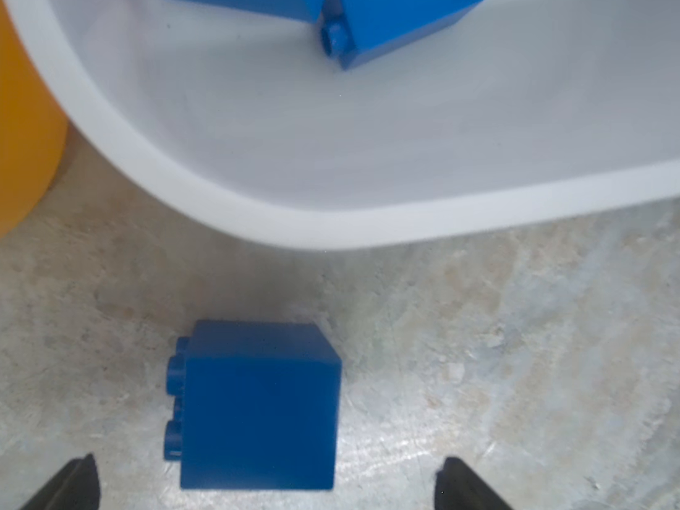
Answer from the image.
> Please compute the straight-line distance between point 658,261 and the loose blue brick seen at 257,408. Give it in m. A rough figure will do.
About 0.14 meters, straight-line.
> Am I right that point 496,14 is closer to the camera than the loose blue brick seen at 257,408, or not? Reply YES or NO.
NO
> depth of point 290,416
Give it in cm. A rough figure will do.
Approximately 10 centimeters.
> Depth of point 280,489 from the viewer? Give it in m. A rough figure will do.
0.10 meters.
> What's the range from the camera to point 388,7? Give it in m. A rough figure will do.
Roughly 0.11 meters.
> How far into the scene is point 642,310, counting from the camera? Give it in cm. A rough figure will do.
It's roughly 16 centimeters from the lens.
